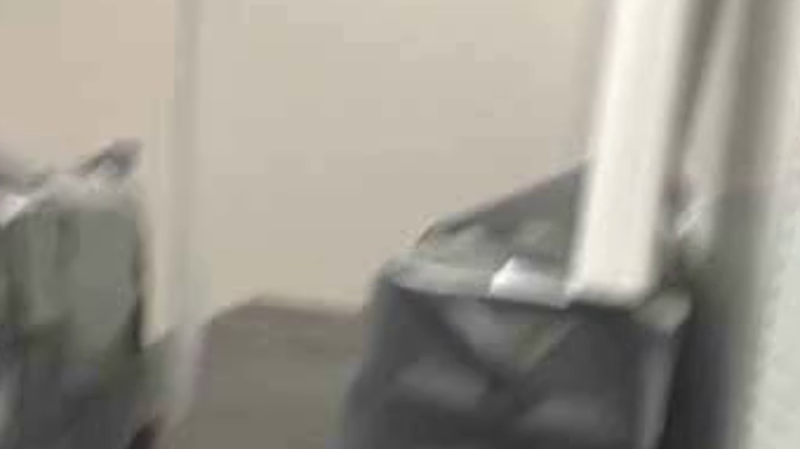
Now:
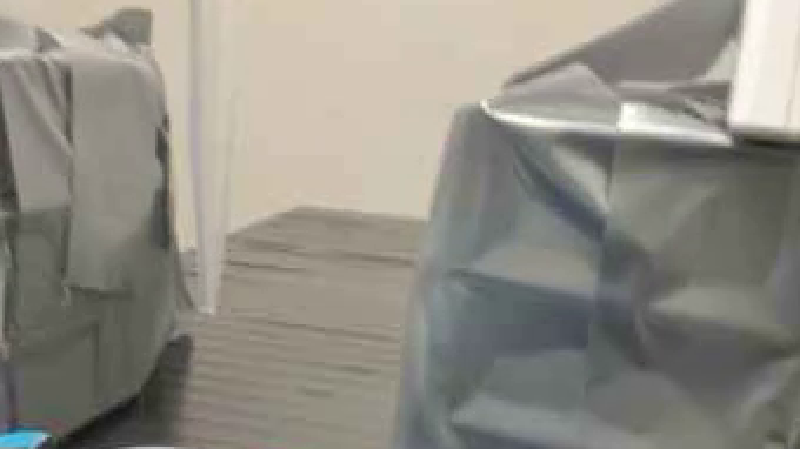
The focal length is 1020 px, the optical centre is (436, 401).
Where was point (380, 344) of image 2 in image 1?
[325, 429]
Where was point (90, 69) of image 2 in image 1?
[82, 215]
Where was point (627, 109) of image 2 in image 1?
[507, 266]
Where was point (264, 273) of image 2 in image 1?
[224, 362]
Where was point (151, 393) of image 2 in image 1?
out of view
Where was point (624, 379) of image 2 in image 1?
out of view
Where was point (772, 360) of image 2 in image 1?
out of view
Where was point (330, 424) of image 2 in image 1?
out of view
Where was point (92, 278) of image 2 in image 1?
[80, 380]
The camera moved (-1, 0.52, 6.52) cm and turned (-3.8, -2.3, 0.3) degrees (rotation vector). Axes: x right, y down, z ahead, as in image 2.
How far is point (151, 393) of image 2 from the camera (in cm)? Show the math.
Same point in image 1: out of view, so can't triangulate
Estimated depth ≈ 37.3 cm
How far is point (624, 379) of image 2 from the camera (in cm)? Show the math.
Same point in image 1: out of view, so can't triangulate
Estimated depth ≈ 22.0 cm
